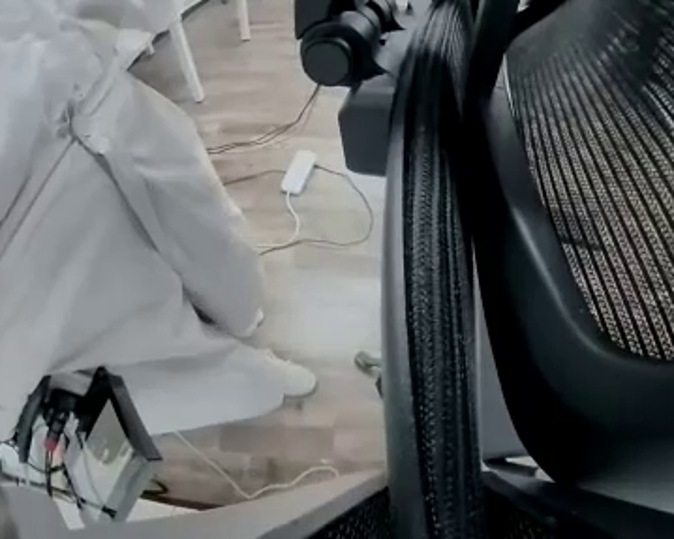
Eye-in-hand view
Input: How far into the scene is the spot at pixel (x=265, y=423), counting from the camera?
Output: 89.0 cm
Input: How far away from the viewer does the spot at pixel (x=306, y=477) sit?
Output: 79.4 cm
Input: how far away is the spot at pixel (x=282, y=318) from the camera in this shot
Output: 104.9 cm
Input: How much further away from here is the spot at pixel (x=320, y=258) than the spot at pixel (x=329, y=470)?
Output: 34.7 cm
